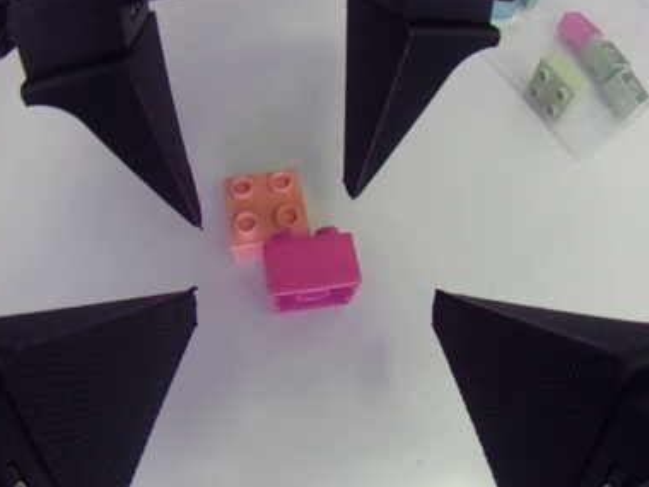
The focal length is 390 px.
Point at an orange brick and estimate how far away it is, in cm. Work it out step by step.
Pixel: (263, 195)
Edges: (228, 221), (304, 210)
Span in pixels = √((304 - 228)² + (221 - 210)²) = 77 px
Real span ≈ 3.0 cm
Distance = focal length × real span / span in pixels = 390 × 3.0 / 77 = 15.2 cm
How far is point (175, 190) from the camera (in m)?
0.120
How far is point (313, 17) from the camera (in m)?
0.243
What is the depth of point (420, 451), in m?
0.126
